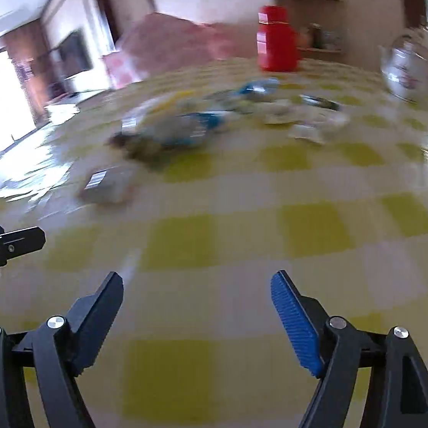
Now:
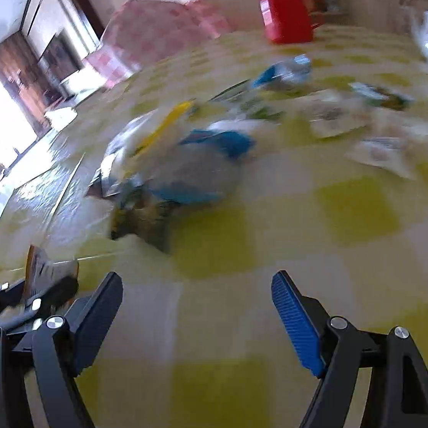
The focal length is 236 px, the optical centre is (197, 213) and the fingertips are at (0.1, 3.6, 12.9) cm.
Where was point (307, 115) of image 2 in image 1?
[264, 114]
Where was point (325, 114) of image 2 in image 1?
[276, 112]
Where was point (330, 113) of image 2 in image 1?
[279, 112]
